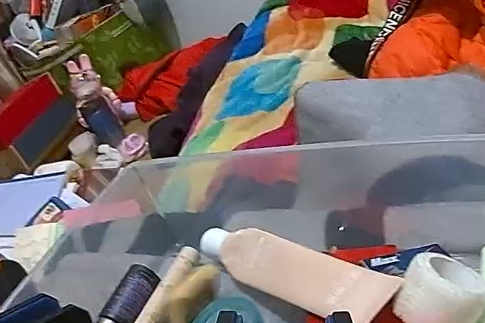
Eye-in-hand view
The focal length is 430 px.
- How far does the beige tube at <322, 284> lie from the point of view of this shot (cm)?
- 19.5 cm
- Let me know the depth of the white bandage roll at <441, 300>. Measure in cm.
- 16.4 cm
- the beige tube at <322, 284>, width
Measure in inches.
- 1.2 in
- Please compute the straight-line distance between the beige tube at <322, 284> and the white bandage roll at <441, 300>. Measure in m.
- 0.056 m
